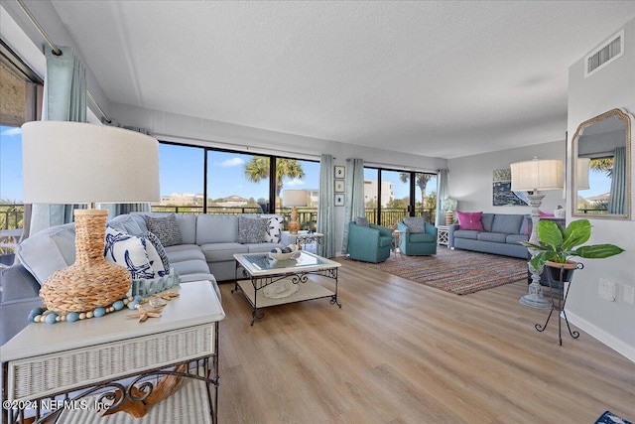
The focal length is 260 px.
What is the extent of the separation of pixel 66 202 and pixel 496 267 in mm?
5406

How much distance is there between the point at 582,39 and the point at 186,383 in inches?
147

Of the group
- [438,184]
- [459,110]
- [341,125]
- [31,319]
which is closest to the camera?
[31,319]

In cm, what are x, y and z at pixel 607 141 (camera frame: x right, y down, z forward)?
(230, -56, 206)

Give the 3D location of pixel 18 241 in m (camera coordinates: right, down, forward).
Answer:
(-1.96, 0.20, 1.71)

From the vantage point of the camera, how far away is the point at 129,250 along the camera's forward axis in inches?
56.7

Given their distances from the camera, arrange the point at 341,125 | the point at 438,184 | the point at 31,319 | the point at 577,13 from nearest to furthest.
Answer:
the point at 31,319 → the point at 577,13 → the point at 341,125 → the point at 438,184

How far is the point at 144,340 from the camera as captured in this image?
0.90 meters

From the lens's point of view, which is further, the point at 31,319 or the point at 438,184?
the point at 438,184

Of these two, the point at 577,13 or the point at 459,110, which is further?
the point at 459,110

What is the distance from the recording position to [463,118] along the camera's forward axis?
159 inches

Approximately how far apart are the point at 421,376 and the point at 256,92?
3243mm

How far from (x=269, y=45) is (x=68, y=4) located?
138 cm

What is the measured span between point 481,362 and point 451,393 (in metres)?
0.45

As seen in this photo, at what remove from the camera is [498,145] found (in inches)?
226

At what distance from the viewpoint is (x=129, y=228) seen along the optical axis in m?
2.35

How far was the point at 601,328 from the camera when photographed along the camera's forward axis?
2033 millimetres

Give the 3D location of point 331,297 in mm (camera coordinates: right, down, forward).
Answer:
(158, 934, 2854)

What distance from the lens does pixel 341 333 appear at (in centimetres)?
215

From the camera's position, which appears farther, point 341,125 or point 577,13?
point 341,125

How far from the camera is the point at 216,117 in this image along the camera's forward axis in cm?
411

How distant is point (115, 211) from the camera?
129 inches

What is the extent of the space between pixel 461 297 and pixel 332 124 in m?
3.15
